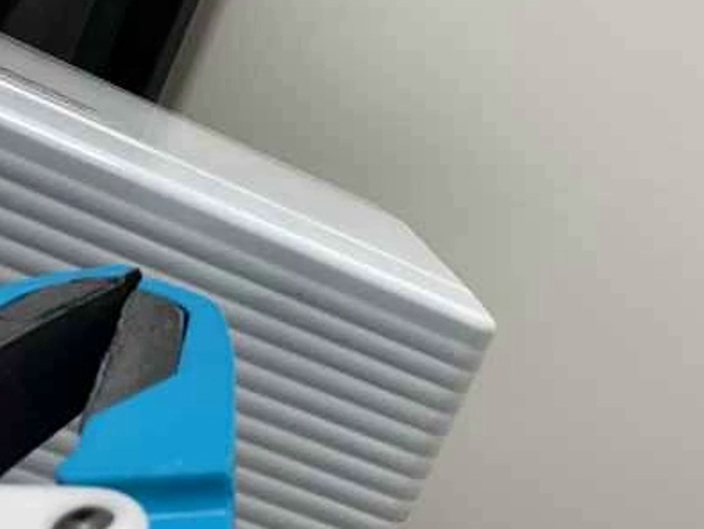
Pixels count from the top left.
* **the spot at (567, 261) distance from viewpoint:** 850 mm
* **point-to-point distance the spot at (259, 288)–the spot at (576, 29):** 703 mm
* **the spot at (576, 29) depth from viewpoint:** 852 mm
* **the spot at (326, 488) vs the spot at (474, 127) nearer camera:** the spot at (326, 488)
